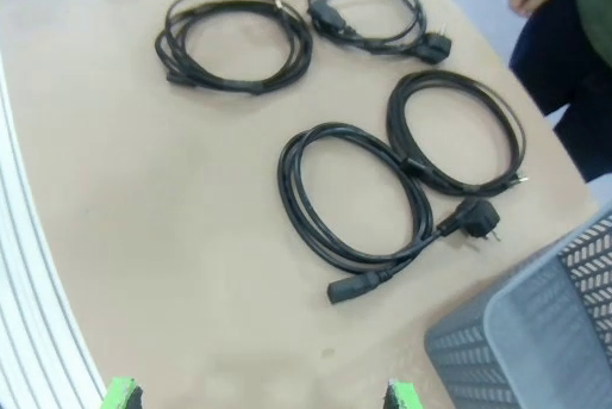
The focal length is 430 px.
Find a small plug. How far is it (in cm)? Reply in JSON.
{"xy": [474, 216], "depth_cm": 40.0}
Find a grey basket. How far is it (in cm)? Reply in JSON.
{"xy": [556, 363], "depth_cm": 40.7}
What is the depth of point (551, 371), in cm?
40.4
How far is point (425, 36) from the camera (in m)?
0.46
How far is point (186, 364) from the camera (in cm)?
36.4
